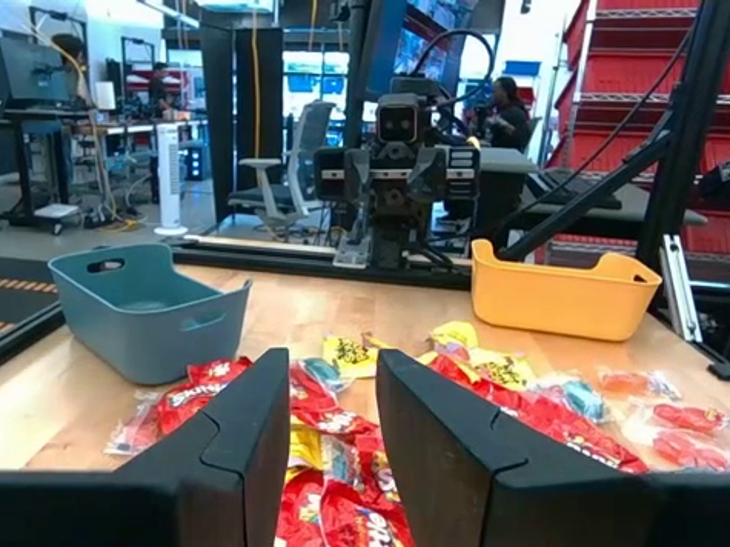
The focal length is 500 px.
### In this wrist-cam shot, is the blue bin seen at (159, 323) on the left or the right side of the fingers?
left

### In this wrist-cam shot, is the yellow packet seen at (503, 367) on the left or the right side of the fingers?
right

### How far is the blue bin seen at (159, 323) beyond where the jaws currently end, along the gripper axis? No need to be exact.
28 centimetres

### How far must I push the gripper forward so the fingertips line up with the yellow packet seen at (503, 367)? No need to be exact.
33 centimetres

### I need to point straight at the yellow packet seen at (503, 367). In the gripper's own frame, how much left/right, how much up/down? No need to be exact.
right: 19 centimetres / down: 19 centimetres

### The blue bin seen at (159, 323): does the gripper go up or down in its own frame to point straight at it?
down

